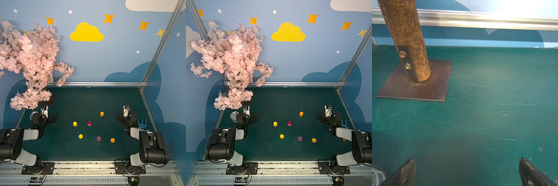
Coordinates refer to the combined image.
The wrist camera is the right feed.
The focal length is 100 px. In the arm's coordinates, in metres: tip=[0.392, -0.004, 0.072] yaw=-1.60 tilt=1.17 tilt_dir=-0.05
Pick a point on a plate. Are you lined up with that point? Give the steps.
Plate: pixel (416, 87)
Spot straight below the gripper: (464, 172)
Gap right in the picture ≈ -0.107 m
Gap up in the picture ≈ 0.148 m
Picture right, in the arm's axes = (cos(yaw), sin(yaw)) = (cos(-1.60), sin(-1.60)) = (-0.029, -1.000)
Picture up, in the arm's axes = (-sin(yaw), cos(yaw)) = (1.000, -0.029)
Move = gap right × picture right + gap up × picture up = -0.107 × (-0.029, -1.000) + 0.148 × (1.000, -0.029) = (0.151, 0.103) m
Goal = tip + move = (0.392, -0.004) + (0.151, 0.103) = (0.543, 0.099) m
Distance to move = √(0.151² + 0.103²) = 0.183 m
Lined up (within 0.02 m)? 0.183 ≥ 0.02, so no
